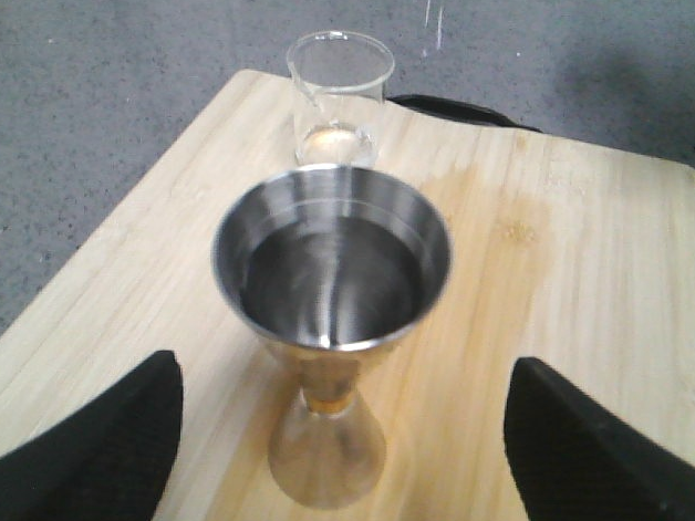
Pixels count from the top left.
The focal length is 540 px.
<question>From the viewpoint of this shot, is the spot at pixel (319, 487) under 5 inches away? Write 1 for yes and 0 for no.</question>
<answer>0</answer>
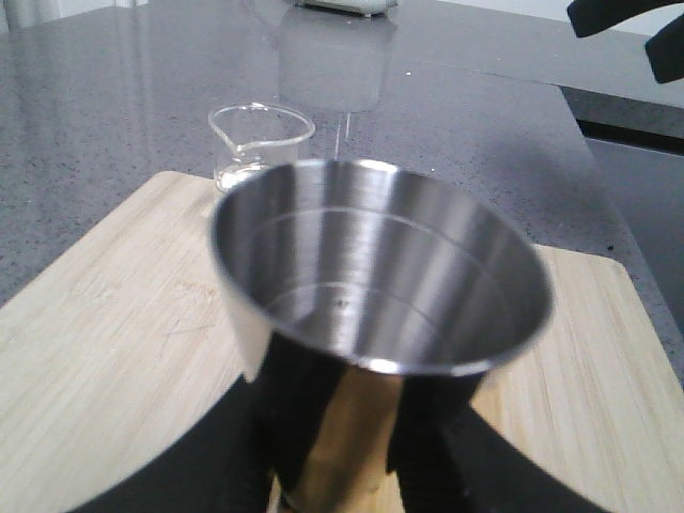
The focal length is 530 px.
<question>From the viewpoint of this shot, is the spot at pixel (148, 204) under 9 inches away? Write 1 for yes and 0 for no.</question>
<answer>0</answer>
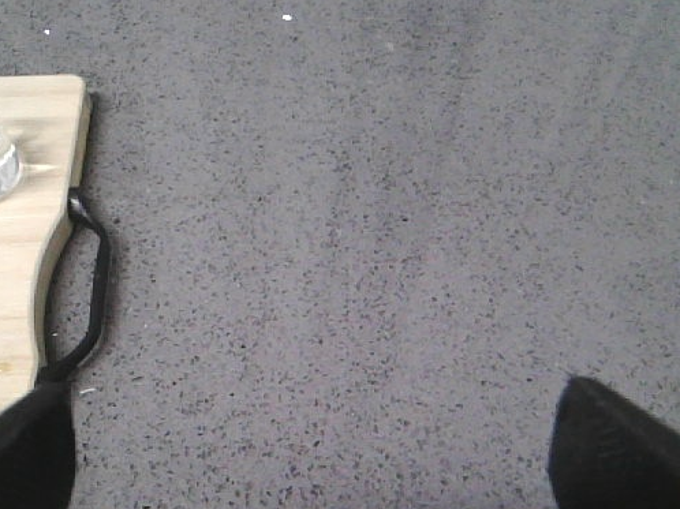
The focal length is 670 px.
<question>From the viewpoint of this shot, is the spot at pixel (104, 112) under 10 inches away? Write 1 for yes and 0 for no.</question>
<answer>0</answer>
